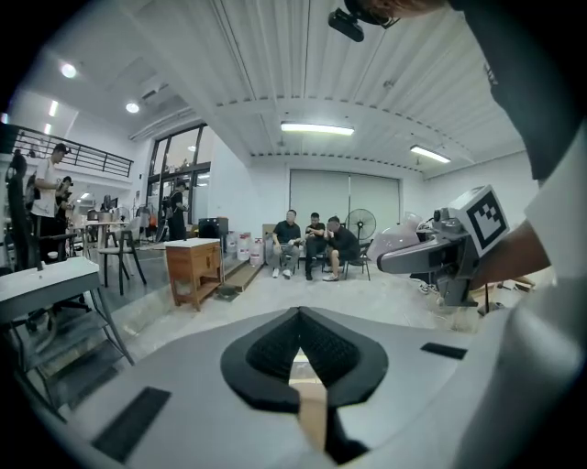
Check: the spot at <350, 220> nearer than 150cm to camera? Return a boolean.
false

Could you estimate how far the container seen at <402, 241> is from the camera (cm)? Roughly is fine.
15cm

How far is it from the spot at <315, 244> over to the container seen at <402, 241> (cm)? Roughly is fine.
250cm

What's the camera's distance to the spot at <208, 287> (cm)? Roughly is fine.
163cm

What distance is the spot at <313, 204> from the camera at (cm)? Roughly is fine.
372cm

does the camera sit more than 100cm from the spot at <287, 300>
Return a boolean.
true

